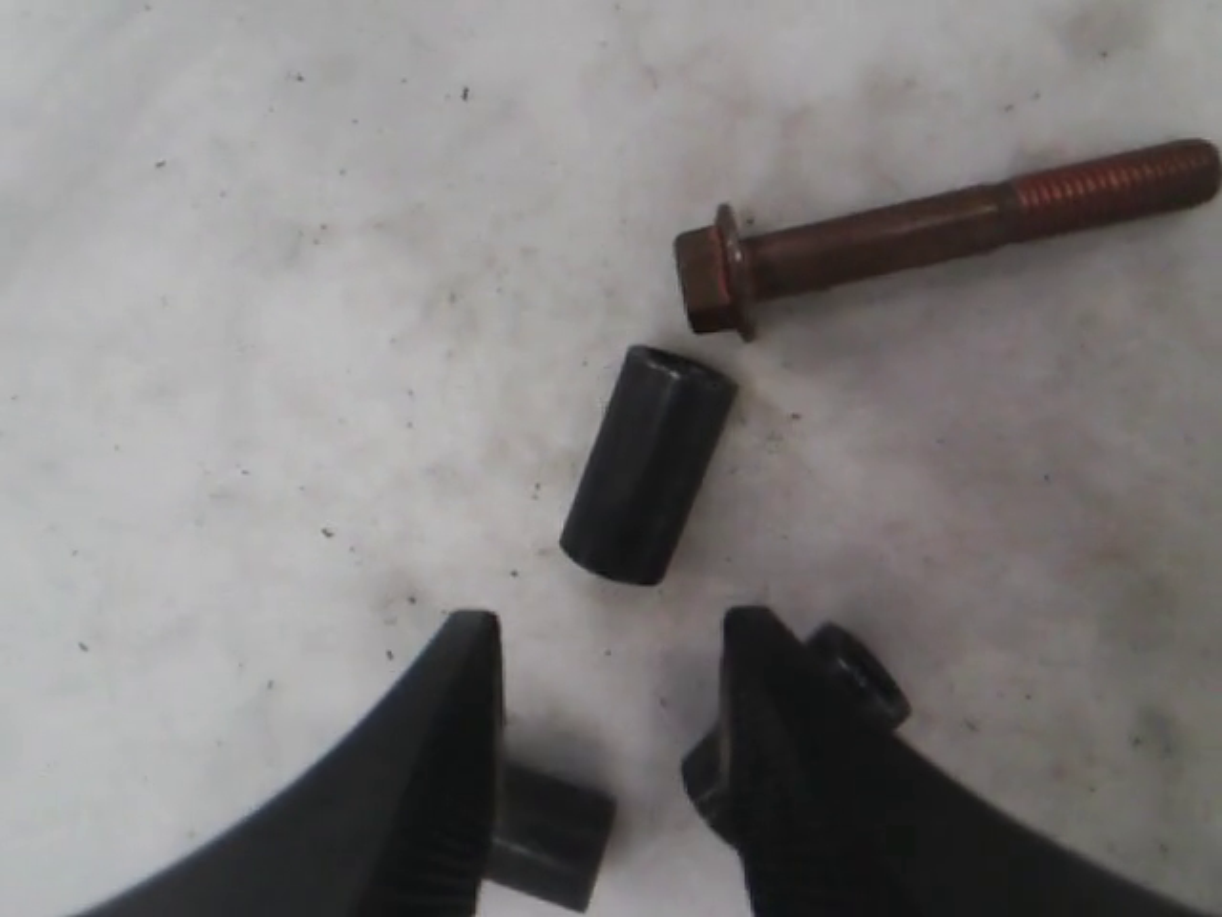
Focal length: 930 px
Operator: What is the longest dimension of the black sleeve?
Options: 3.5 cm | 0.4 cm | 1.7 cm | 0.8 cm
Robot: 3.5 cm
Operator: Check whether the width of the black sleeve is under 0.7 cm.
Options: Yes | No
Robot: No
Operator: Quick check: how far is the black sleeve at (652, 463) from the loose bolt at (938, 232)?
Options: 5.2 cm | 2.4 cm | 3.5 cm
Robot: 5.2 cm
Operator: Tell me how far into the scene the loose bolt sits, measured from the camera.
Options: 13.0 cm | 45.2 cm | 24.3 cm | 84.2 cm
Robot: 13.0 cm
